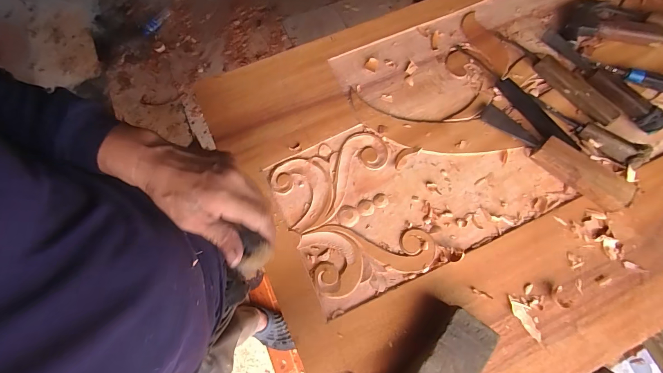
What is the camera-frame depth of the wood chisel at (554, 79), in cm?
51.0
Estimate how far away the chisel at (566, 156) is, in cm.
46.3
